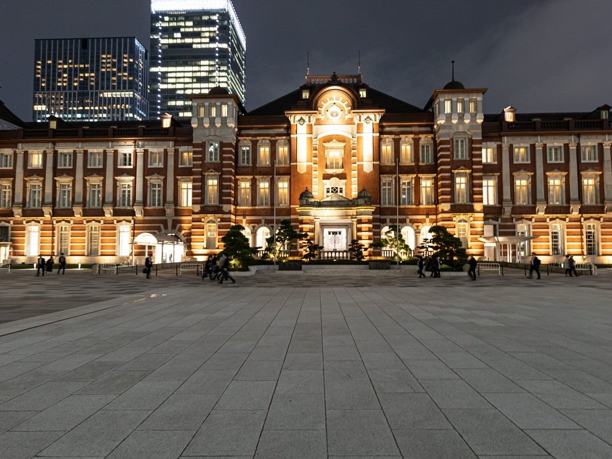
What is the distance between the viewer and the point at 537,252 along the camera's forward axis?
41.9m

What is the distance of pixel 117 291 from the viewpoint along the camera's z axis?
1981cm

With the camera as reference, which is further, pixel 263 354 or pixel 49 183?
pixel 49 183

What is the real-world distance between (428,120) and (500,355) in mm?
39501

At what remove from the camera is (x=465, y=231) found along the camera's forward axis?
40986 mm

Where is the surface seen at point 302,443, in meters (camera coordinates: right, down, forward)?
(-0.03, 1.94, 3.85)

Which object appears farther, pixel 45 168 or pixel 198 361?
pixel 45 168

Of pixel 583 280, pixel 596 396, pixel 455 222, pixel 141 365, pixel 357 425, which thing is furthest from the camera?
pixel 455 222

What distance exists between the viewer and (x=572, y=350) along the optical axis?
295 inches

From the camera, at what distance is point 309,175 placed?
43094mm

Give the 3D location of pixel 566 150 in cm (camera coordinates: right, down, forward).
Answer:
(2625, -795, 4273)

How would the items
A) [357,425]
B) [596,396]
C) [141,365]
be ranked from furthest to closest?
1. [141,365]
2. [596,396]
3. [357,425]

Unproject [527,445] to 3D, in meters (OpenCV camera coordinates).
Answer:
(2.00, 1.95, 3.78)

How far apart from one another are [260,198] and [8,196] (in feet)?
89.4

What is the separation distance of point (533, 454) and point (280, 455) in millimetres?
2163

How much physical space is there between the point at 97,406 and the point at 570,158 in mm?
48346

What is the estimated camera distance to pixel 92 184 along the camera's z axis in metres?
46.7

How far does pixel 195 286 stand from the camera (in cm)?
2286

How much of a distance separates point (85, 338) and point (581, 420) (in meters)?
8.67

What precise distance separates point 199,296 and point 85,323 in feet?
22.5

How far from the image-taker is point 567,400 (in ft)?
16.2

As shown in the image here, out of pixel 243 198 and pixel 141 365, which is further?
pixel 243 198

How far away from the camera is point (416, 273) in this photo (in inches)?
1266
